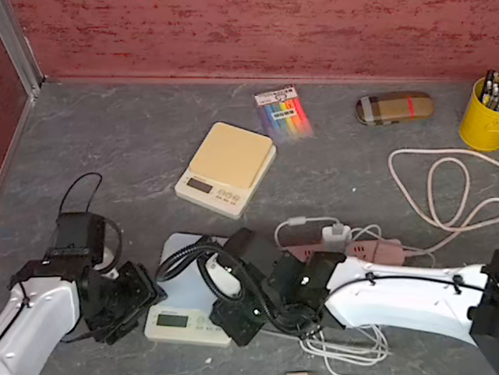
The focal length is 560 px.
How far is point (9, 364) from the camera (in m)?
0.47
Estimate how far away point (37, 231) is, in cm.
99.8
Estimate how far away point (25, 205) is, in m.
1.04
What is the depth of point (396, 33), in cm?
115.7
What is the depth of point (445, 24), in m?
1.15
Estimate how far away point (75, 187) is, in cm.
106.7
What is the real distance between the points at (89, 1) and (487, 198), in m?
0.85
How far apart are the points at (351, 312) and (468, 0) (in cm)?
73.4
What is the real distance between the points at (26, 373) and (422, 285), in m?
0.37
